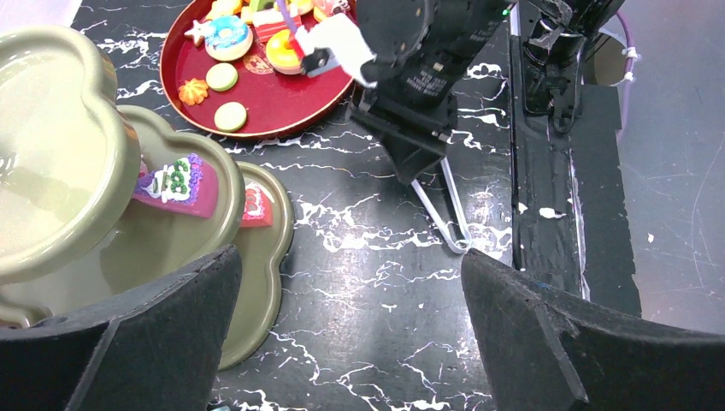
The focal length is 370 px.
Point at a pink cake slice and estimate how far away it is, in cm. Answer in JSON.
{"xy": [177, 188], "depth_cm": 29.3}
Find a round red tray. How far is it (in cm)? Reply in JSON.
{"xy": [285, 100], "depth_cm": 50.8}
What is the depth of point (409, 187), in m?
0.45
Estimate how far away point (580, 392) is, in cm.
7.1
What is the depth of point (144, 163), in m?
0.34
